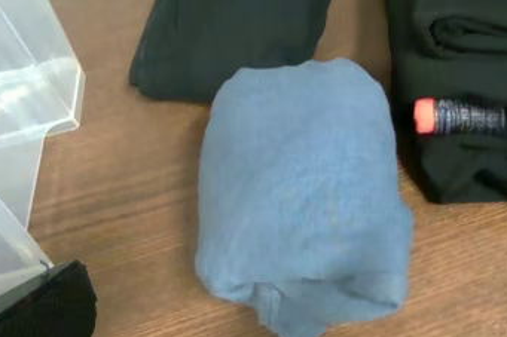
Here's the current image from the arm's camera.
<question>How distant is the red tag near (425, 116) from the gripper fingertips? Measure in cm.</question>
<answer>16.3 cm</answer>
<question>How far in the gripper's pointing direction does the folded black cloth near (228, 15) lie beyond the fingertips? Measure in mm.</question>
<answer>224 mm</answer>
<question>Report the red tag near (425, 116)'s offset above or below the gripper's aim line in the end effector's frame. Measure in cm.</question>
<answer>down: 3.3 cm</answer>
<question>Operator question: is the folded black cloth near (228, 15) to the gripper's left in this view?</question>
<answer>yes</answer>
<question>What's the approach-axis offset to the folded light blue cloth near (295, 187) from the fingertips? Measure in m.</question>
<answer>0.091 m</answer>
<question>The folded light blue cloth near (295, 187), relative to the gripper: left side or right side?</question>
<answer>left</answer>
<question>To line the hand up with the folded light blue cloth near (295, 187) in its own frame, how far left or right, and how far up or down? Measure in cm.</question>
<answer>left: 1.1 cm; down: 3.7 cm</answer>
